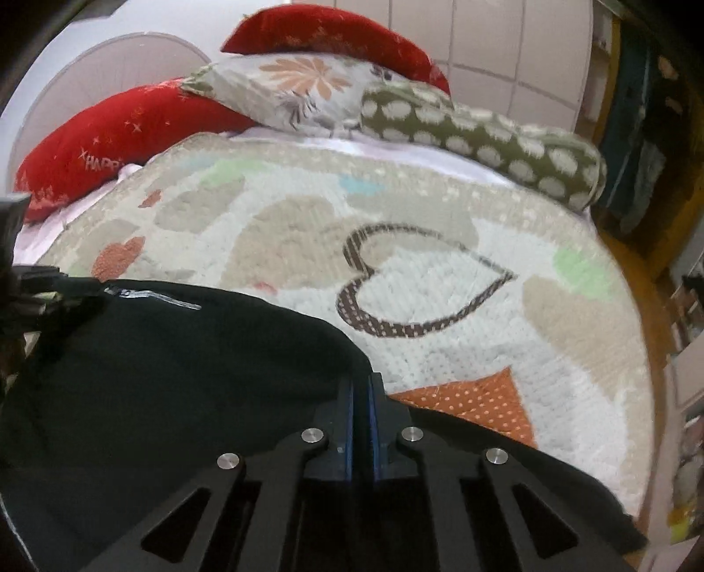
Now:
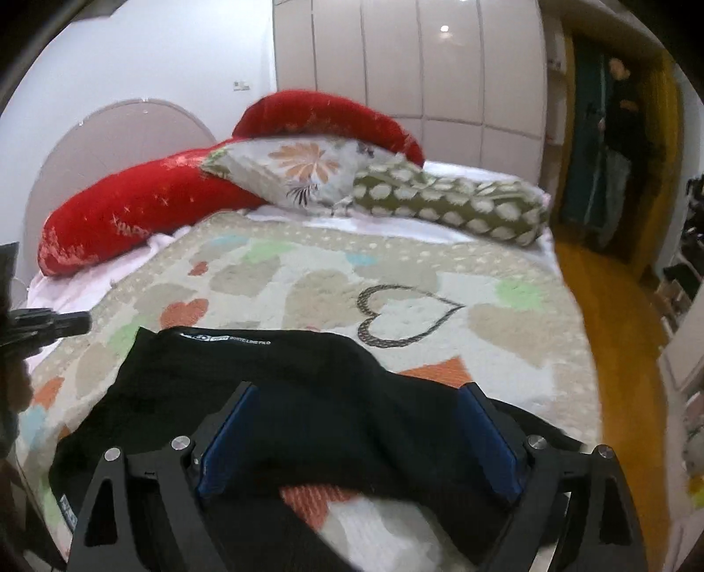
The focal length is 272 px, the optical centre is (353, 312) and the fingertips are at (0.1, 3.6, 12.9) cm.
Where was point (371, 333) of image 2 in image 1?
[361, 305]
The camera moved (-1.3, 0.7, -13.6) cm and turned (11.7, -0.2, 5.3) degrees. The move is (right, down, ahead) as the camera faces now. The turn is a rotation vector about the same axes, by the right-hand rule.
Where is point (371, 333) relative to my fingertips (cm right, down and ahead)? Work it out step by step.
In image 1: (361, 305)
Lens distortion: small
With the camera's turn undone = (361, 305) rotated by (-11.7, 0.2, -5.3) degrees = (364, 360)
Disparity in y = 360 − 333 = 27 px
Pixels from centre = 360 − 312 = 48 px
Depth = (focal length × move down − pixels from centre × move ahead) ÷ disparity = (272 × 0.7 − 48 × (-13.6)) ÷ 27 = (190.4 − (-652.8)) ÷ 27 = 843.2 ÷ 27 = 31.2 cm
Right of the camera = (x − centre x) × depth ÷ focal length = (371 − 353) × 31.2 ÷ 272 = 2.1 cm
Down from the camera = (y − centre y) × depth ÷ focal length = (333 − 312) × 31.2 ÷ 272 = 2.4 cm
From the fingertips = (right, down, depth) − fingertips = (2.1, 2.4, 31.2) − (0.1, 3.6, 12.9) = (2.0, -1.2, 18.3) cm
Between the fingers? no
